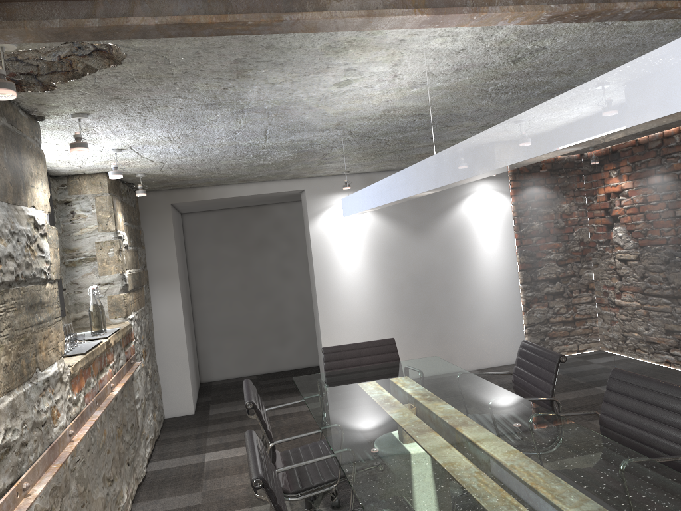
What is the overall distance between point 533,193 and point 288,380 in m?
3.29

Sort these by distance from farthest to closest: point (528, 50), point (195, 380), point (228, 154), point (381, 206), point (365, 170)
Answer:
point (195, 380), point (365, 170), point (228, 154), point (381, 206), point (528, 50)

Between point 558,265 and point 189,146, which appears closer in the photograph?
point 189,146

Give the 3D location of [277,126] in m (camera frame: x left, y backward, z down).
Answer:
(0.34, -3.24, -0.71)

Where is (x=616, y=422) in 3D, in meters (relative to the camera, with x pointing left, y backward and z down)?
(-1.10, -2.36, 0.67)

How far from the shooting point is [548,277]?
5689mm

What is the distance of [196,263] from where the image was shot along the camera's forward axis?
695 centimetres

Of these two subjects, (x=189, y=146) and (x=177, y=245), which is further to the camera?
(x=177, y=245)

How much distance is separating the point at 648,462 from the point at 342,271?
166 inches

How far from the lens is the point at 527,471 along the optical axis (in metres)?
1.83

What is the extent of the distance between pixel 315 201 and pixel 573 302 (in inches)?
102

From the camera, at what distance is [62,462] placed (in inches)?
84.9

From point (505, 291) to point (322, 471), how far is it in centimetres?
403

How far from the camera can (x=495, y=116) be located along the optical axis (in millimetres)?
3634

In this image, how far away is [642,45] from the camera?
2426 mm

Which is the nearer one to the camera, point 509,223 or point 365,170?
point 365,170

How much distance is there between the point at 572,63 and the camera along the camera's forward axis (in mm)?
2585

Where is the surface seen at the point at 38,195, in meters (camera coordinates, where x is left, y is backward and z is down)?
(1.26, -2.46, -0.25)

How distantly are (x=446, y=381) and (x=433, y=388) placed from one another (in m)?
0.13

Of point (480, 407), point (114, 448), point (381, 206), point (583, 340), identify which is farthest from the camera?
point (583, 340)

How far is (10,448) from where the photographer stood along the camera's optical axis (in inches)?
72.8

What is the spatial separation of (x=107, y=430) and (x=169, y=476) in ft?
3.51

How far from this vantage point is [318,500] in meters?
2.67
